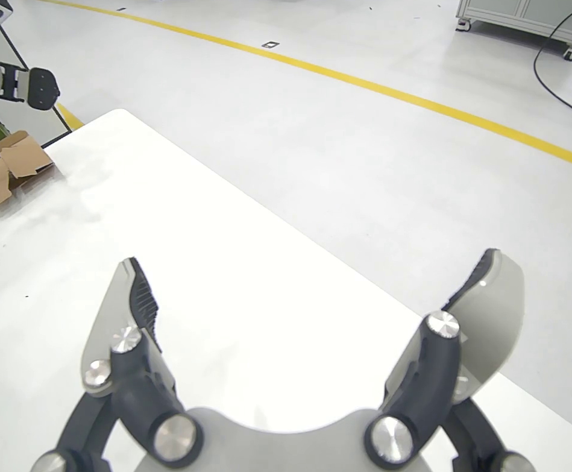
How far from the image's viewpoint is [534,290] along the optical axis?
91.9cm

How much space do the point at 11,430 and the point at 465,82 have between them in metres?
2.397

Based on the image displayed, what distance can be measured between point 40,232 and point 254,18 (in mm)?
2999

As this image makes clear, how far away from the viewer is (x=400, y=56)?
202.3 cm

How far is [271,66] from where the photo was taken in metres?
2.051

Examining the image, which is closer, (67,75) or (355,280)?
(355,280)

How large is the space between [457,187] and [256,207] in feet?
3.713

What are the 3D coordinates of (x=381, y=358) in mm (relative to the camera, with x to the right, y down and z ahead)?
(104, 135, 311)

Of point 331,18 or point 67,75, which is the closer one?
point 67,75

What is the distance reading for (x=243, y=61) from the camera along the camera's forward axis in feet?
7.029

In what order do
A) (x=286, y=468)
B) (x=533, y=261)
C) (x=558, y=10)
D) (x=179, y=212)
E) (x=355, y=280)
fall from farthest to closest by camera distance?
1. (x=558, y=10)
2. (x=533, y=261)
3. (x=179, y=212)
4. (x=355, y=280)
5. (x=286, y=468)

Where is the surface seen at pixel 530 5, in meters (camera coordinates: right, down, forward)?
(1.763, -1.674, 1.815)

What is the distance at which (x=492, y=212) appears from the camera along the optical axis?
1.131m

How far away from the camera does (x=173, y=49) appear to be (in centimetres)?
232.8

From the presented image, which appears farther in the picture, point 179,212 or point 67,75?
point 67,75

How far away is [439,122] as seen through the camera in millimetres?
1520

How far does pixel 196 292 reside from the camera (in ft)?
1.272

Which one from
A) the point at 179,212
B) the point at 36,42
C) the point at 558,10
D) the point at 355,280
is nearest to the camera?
the point at 355,280

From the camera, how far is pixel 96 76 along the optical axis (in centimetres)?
207.2

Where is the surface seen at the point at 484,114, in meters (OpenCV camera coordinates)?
(1.125, -0.694, 1.530)

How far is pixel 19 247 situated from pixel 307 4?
3425 millimetres

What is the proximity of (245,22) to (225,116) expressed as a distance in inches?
61.81

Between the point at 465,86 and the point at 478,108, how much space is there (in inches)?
10.29
